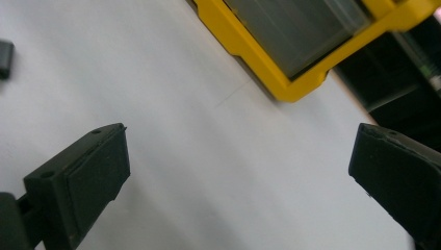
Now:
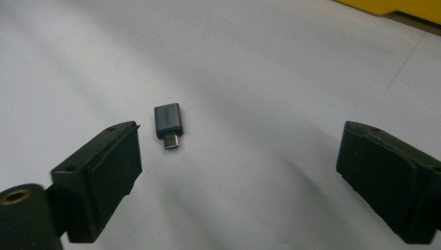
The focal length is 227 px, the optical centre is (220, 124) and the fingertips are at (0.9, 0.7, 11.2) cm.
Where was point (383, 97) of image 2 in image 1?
[212, 111]
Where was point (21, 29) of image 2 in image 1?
out of view
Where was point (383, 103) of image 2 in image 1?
[210, 115]
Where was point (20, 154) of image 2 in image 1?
out of view
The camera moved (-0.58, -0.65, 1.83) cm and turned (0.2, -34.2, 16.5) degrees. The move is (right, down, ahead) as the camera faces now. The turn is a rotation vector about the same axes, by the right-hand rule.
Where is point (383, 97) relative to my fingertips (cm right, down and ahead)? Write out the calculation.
Same point in image 1: (212, 111)
Lens distortion: small
Corrected for the turn = (212, 111) rotated by (-0.2, 34.2, -16.5) degrees = (356, 91)
Parallax in x = 356 - 383 = -27 px
Pixels from centre = 356 - 220 = 136 px
Depth = (focal length × move right - pixels from centre × move ahead) / parallax = (227 × (-0.58) - 136 × 1.83) / (-27) = (-131.66 - 248.88) / (-27) = -380.54 / (-27) = 14.1 cm
Right of the camera ≈ 10.3 cm
Down from the camera ≈ -1.7 cm
From the fingertips = (right, down, depth) - fingertips = (10.3, -1.7, 14.1) - (0.9, 0.7, 11.2) = (9.4, -2.4, 2.9) cm
If I closed now, would that point be between the fingertips? no
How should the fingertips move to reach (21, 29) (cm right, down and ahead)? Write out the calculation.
Same point in image 1: out of view, so can't triangulate
Depth by eye ≈ 18.5 cm
Right of the camera = (x - centre x) × depth / focal length = (21 - 220) × 18.5 / 227 = -16.2 cm
Down from the camera = (y - centre y) × depth / focal length = (29 - 124) × 18.5 / 227 = -7.7 cm
From the fingertips = (right, down, depth) - fingertips = (-16.2, -7.7, 18.5) - (0.9, 0.7, 11.2) = (-17.1, -8.4, 7.3) cm
If I closed now, would that point be between the fingertips? no
